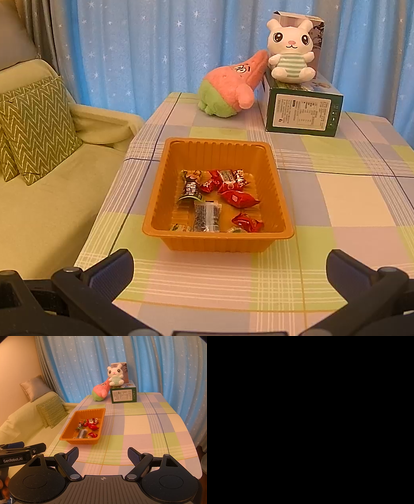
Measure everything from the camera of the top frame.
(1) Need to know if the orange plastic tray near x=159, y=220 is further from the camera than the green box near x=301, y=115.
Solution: no
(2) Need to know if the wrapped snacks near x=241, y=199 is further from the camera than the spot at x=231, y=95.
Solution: no
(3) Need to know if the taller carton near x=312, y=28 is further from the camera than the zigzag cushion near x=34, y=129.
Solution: no
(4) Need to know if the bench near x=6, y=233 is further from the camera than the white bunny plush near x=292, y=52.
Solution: yes
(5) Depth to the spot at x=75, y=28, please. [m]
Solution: ~1.301 m
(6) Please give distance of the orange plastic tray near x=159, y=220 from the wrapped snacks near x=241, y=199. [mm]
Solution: ~154 mm
